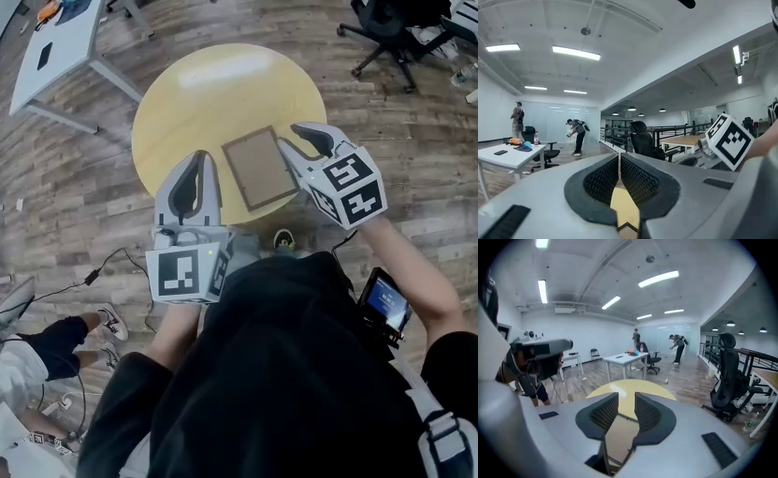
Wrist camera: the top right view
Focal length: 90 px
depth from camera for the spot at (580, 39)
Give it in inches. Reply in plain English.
Looking through the camera, the spot at (580, 39) is about 81.7 in away.
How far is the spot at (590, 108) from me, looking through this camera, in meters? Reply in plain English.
The distance from the camera to the spot at (590, 108) is 5.839 m.
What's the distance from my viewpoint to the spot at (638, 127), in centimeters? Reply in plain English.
In this image, the depth of the spot at (638, 127) is roughly 127.9 cm.
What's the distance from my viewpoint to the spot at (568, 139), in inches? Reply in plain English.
Seen from the camera, the spot at (568, 139) lies at a depth of 195.9 in.
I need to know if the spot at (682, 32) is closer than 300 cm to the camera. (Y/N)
Y
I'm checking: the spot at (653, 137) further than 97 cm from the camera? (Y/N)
Y
